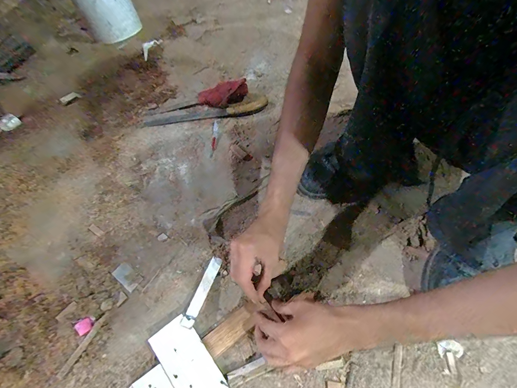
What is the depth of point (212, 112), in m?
0.70
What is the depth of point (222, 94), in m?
0.70
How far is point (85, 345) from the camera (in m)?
0.44
